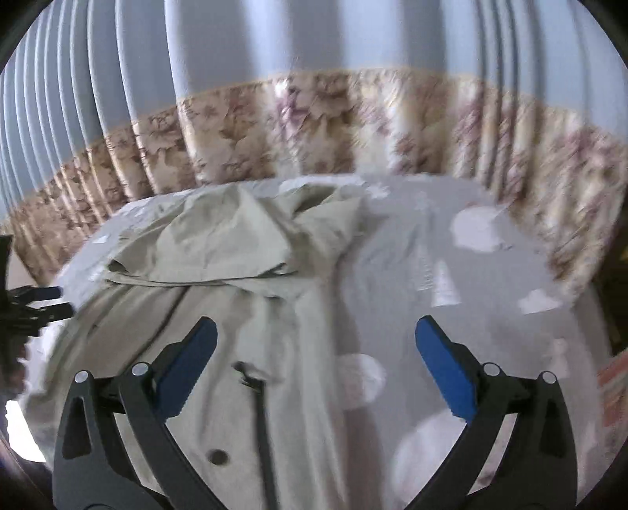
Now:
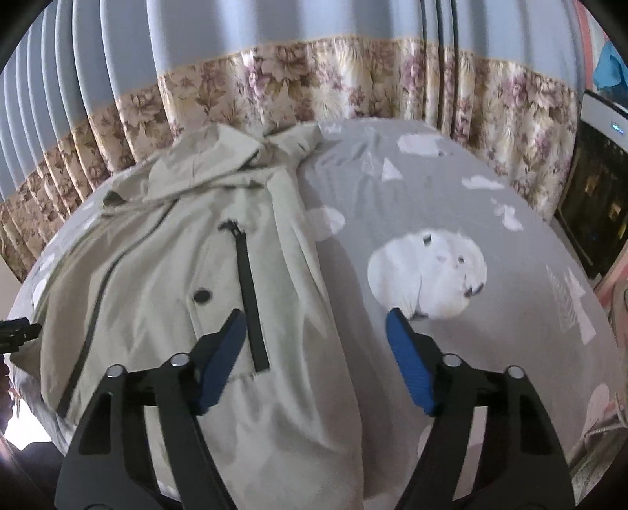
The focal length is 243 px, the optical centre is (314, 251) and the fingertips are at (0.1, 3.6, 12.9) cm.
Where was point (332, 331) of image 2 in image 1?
out of view
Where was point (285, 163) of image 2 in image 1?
[319, 273]
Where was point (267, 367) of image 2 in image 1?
out of view
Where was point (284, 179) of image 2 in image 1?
[316, 307]
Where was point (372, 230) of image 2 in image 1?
[412, 399]
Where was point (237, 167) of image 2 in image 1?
[258, 274]
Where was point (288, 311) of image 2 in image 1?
[306, 495]
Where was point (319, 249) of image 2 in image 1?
[349, 425]
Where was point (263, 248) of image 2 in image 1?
[285, 412]
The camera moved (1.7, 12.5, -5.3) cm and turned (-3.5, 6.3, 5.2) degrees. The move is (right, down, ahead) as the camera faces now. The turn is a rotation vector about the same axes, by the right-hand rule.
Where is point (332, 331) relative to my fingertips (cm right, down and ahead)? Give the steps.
Same point in image 1: out of view, so can't triangulate
Depth by eye ≈ 14.0 cm
Right of the camera ≈ 1.1 cm
Down from the camera ≈ 4.8 cm
Offset = (right, down, depth) − fingertips = (1.1, 4.8, 14.0) − (0.1, 3.6, 12.9) = (1.0, 1.2, 1.1) cm
Between the fingers? maybe
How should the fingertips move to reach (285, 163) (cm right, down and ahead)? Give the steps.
Same point in image 1: (319, 273)
Lens distortion: small
Corrected for the turn = (319, 273) rotated by (3.5, -6.3, -5.2) degrees = (294, 259)
Parallax in y = 259 − 163 = 96 px
Pixels from centre = 259 − 251 = 8 px
Depth = (focal length × move down − pixels from centre × move ahead) ÷ parallax = (243 × 12.5 − 8 × (-5.3)) ÷ 96 = (3037.5 − (-42.4)) ÷ 96 = 3079.9 ÷ 96 = 32.1 cm
Right of the camera ≈ -4.1 cm
Down from the camera ≈ -12.2 cm
Offset = (right, down, depth) − fingertips = (-4.1, -12.2, 32.1) − (0.1, 3.6, 12.9) = (-4.2, -15.8, 19.2) cm
Between the fingers? no
